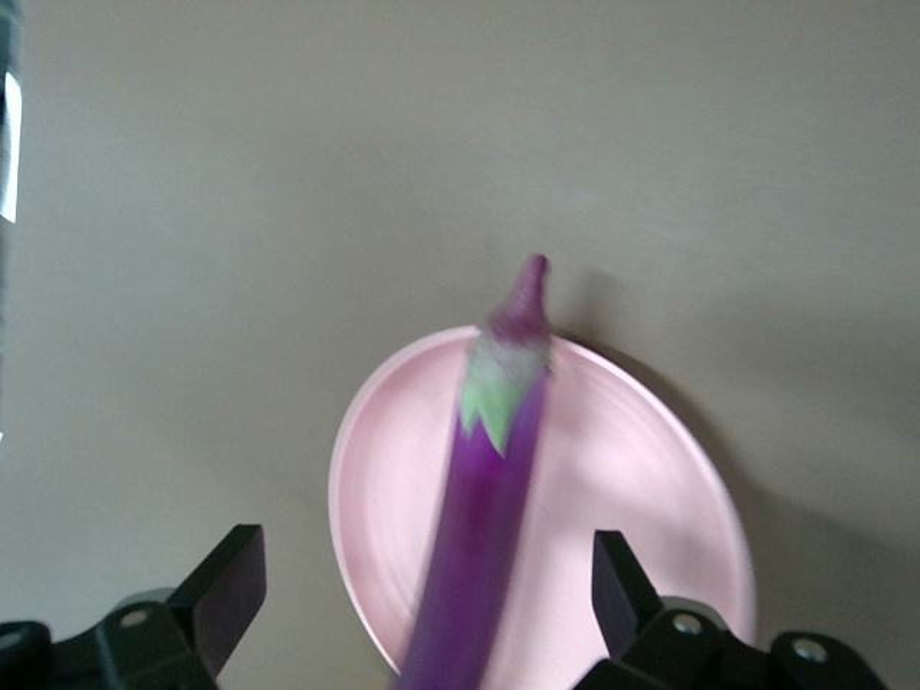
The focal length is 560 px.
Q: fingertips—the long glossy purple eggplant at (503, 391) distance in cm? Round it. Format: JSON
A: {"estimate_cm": 7}
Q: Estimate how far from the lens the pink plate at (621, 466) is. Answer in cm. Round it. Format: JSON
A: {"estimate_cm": 23}
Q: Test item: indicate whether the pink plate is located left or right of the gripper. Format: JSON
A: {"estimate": "right"}
